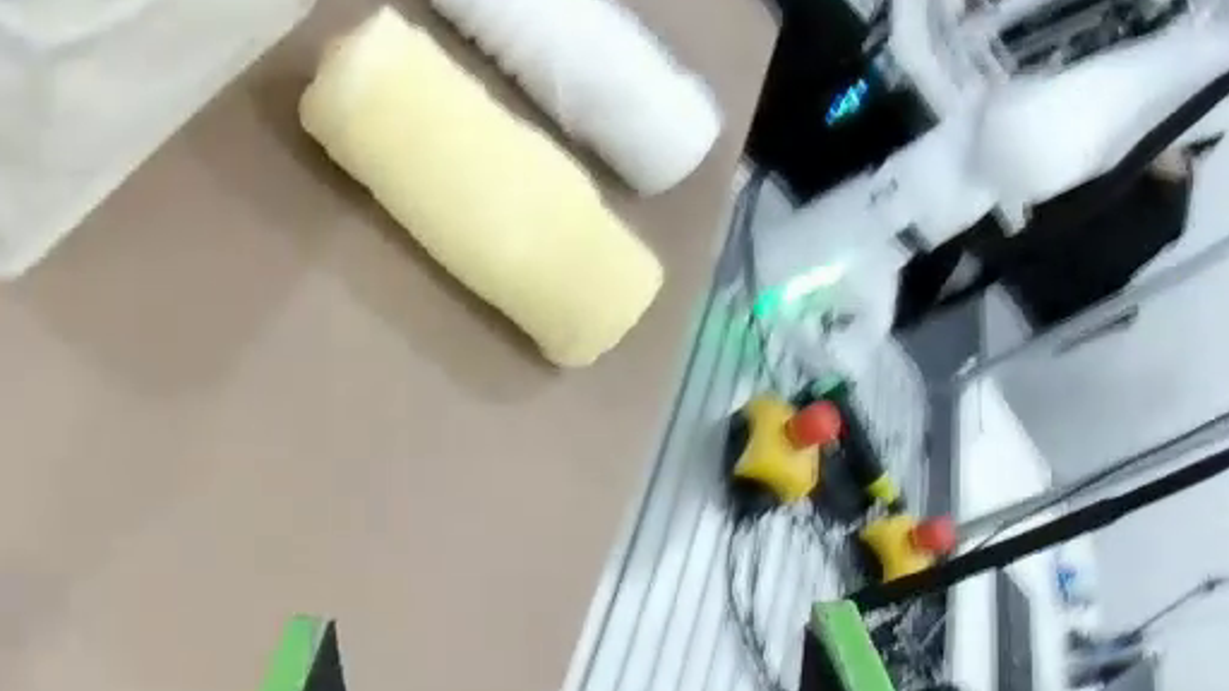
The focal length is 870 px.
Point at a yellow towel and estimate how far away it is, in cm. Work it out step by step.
Location: (500, 202)
Opposite edges: (329, 57), (635, 322)
Apparent span = √((635 − 329)² + (322 − 57)²) = 405 px
Real span ≈ 20.9 cm
Depth = focal length × real span ÷ apparent span = 870 × 20.9 ÷ 405 = 44.9 cm
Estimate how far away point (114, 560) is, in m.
0.296
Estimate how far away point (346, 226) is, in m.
0.432
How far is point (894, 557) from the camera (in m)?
0.869
